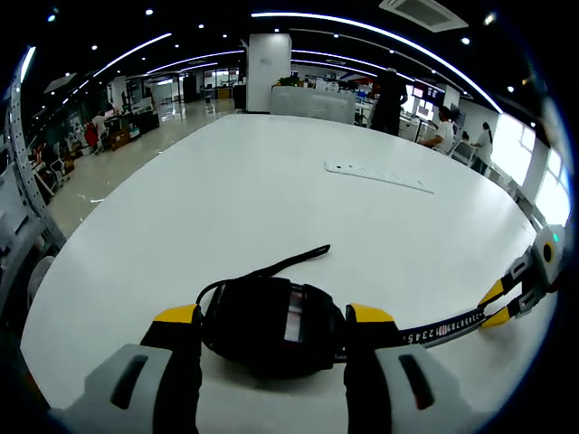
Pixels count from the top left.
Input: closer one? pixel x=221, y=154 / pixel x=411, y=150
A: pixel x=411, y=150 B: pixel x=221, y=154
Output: B
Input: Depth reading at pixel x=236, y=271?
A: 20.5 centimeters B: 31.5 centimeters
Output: A
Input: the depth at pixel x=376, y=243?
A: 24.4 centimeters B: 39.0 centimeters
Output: A
